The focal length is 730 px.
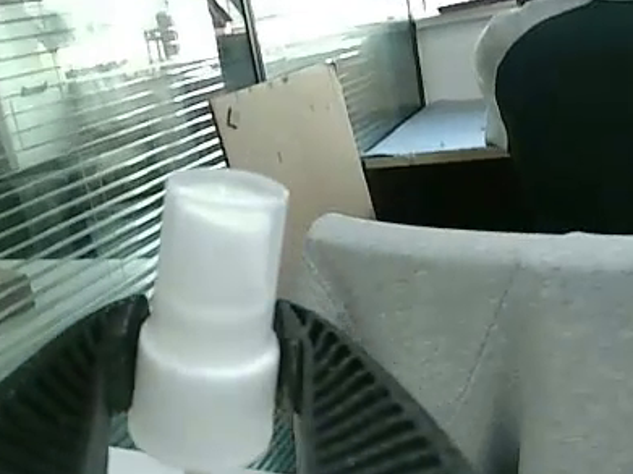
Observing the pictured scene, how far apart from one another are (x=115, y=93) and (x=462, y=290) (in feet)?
2.317

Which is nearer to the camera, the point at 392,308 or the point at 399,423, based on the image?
the point at 399,423

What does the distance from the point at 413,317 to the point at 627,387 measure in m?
0.133

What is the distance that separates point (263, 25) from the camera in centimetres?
135.8

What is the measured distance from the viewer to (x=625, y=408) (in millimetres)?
453

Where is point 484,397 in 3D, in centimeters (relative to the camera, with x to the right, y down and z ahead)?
(11.1, 10.6, 50.1)

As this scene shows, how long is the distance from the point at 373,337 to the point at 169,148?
0.671 metres

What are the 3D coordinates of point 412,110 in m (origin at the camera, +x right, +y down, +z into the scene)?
(0.247, -0.328, 1.913)

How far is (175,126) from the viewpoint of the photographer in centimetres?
112.3

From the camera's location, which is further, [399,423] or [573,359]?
[573,359]

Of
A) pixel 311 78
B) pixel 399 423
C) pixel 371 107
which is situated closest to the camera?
pixel 399 423

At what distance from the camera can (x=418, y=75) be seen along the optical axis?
195.8cm

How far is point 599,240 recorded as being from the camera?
456 millimetres

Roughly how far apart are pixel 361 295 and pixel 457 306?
7.1cm

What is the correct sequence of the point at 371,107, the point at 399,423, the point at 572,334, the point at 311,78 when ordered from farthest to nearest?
the point at 371,107 → the point at 311,78 → the point at 572,334 → the point at 399,423

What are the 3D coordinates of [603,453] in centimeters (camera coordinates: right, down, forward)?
(17.4, 13.2, 47.1)

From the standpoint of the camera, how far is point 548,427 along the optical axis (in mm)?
479

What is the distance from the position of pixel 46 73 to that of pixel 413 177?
821 millimetres

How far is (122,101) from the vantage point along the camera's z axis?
1033 mm

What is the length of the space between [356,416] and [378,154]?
146.1 cm

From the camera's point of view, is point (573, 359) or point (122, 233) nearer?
point (573, 359)

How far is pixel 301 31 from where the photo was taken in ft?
4.855

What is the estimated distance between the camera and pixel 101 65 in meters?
0.997
